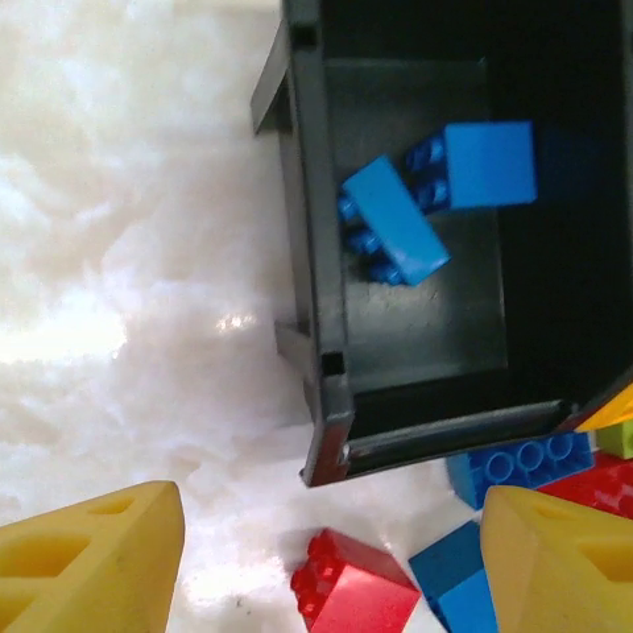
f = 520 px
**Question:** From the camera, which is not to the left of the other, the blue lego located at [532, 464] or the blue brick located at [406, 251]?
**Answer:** The blue lego

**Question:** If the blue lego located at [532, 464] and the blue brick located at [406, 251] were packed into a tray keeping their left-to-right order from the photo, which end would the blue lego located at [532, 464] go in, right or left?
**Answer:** Right

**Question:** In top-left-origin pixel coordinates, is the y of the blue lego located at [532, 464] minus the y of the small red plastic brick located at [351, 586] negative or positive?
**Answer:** Negative

